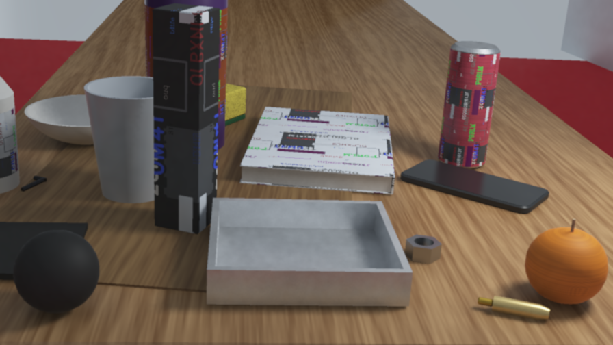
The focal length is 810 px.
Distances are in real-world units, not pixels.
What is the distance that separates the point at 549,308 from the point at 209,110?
310mm

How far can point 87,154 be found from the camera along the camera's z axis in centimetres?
86.8

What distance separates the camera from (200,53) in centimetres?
63.8

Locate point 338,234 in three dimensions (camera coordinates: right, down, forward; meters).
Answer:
(0.028, 0.053, 0.699)

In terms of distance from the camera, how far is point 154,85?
0.66 metres

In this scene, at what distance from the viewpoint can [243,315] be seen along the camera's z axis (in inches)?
22.47

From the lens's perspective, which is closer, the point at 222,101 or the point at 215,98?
the point at 215,98

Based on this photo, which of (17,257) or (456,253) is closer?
(17,257)

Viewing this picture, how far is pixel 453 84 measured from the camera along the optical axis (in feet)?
2.85

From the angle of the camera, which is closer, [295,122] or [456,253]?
[456,253]

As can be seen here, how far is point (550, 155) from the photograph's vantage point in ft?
3.15

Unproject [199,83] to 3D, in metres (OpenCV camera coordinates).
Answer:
(-0.085, -0.071, 0.645)

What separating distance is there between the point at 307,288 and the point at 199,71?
194 millimetres

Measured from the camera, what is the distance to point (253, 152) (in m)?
0.84

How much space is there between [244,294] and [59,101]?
18.99 inches

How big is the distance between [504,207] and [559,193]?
8.9cm

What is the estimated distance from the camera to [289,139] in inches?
35.13
